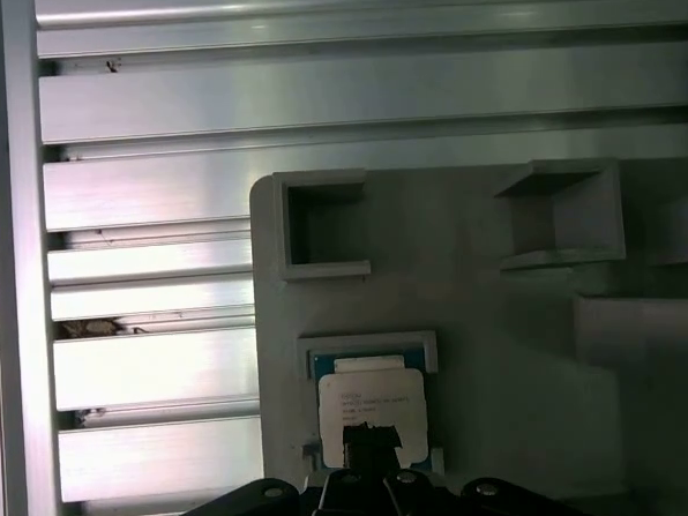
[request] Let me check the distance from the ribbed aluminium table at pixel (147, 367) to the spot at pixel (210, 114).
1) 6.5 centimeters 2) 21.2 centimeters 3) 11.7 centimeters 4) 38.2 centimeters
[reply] 3
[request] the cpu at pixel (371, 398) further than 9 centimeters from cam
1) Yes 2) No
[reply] 1
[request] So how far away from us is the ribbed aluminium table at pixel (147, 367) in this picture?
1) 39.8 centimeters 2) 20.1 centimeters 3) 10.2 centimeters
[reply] 2
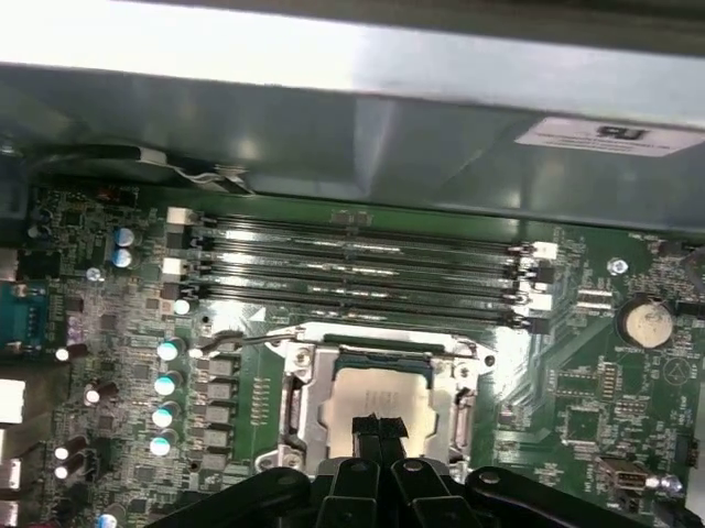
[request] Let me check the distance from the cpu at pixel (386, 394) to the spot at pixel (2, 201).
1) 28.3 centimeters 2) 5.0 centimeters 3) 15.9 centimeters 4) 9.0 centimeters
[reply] 3
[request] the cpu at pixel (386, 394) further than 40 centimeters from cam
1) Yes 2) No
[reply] 2
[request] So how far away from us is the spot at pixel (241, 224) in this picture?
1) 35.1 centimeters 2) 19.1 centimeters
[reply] 2
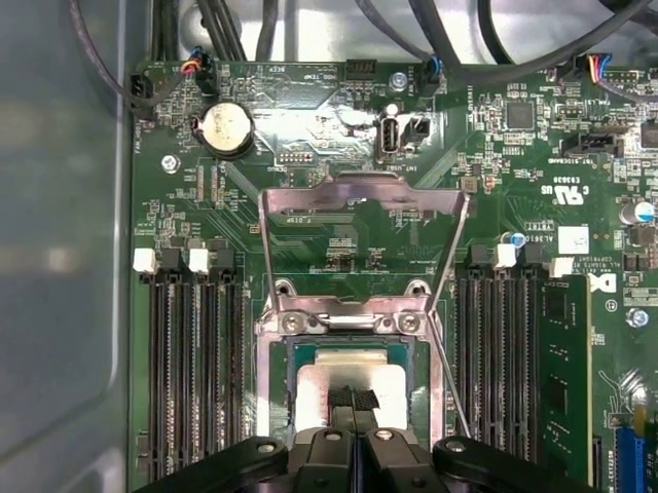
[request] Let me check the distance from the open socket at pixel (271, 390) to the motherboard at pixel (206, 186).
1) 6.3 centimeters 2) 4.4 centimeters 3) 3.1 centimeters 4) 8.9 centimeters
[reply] 4
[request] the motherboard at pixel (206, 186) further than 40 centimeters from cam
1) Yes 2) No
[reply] 2
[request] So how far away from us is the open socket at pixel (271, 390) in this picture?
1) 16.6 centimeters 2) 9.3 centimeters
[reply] 1
